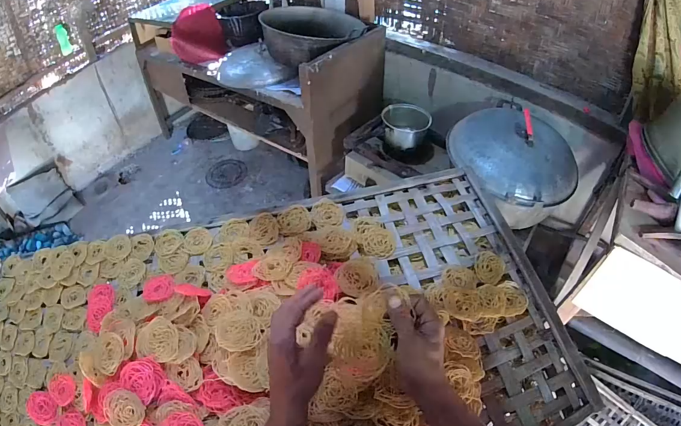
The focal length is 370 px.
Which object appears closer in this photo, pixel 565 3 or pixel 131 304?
pixel 131 304

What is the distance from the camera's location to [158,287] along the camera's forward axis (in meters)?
0.602

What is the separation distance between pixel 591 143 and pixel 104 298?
5.233ft

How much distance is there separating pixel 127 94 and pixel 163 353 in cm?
192.5

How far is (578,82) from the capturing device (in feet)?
3.768

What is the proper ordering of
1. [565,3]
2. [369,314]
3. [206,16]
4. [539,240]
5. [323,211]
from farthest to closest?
[539,240] > [206,16] > [565,3] > [323,211] > [369,314]

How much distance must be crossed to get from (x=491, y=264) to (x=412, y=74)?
1151 millimetres

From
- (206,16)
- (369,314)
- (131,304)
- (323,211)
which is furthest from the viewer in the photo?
(206,16)

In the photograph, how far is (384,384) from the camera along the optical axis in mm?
469

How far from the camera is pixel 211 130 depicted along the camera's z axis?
229.8 cm

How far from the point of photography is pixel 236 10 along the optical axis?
1.585 meters

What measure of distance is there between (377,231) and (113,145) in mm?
2074

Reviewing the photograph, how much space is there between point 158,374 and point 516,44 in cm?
154.4

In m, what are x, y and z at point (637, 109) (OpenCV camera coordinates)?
(1.004, -0.326, 0.908)

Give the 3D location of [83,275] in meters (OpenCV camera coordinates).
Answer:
(-0.527, 0.141, 0.618)

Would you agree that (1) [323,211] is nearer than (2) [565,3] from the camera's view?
Yes

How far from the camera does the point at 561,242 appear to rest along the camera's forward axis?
144.9 centimetres

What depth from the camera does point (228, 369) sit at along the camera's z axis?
1.566 ft

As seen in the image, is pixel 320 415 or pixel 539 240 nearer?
pixel 320 415

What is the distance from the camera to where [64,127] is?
1.633m

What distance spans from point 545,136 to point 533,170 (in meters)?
0.173

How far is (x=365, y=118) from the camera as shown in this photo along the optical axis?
1583 mm

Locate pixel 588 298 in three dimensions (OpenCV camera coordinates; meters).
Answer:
(0.690, 0.253, 0.846)
